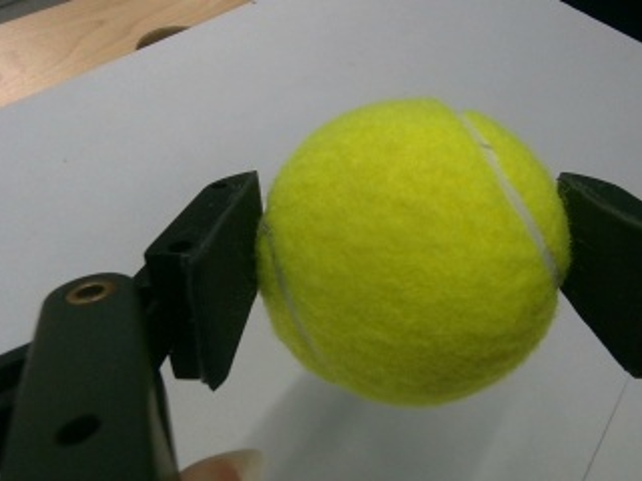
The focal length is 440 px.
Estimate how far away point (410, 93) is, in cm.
25.8
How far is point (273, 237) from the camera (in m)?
0.09
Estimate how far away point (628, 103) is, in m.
0.29
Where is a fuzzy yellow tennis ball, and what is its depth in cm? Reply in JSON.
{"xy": [414, 247], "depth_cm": 7.7}
